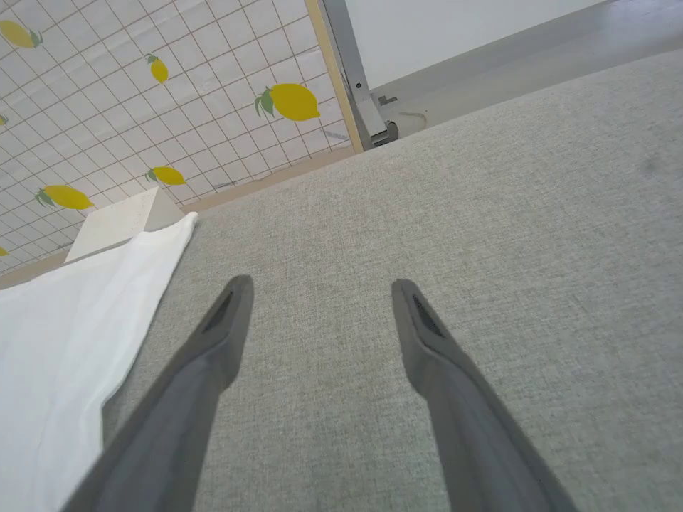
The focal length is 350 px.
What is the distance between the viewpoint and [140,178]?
776 millimetres

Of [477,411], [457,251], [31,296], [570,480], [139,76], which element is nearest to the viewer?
[477,411]

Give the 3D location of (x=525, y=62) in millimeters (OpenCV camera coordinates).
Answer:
(452, -478, 885)

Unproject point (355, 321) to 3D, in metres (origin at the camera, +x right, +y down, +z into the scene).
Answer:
(0.006, 0.030, 0.163)

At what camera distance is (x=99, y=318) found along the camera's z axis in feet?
0.72

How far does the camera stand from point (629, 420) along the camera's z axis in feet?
0.37

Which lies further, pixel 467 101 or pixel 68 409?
pixel 467 101

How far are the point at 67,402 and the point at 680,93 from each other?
15.18 inches

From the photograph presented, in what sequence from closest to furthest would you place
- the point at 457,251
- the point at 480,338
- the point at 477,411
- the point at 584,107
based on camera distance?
the point at 477,411, the point at 480,338, the point at 457,251, the point at 584,107

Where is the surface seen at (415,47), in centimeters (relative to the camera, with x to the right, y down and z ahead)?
(17.1, -48.7, 82.1)

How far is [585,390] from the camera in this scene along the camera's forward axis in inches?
4.78

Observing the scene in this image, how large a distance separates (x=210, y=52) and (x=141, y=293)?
55.6 centimetres

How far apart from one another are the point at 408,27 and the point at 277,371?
34.01 inches

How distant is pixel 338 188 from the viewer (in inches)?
9.51

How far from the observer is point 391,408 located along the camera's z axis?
13.4 cm

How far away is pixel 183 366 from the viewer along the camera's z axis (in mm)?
72

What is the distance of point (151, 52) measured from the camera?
58.5cm

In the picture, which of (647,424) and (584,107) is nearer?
(647,424)

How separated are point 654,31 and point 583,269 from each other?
1035 mm

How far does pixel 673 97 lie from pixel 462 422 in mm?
242

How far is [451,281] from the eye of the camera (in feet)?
0.53

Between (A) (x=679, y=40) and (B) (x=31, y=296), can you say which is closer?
(B) (x=31, y=296)

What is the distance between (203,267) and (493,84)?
89.6 cm
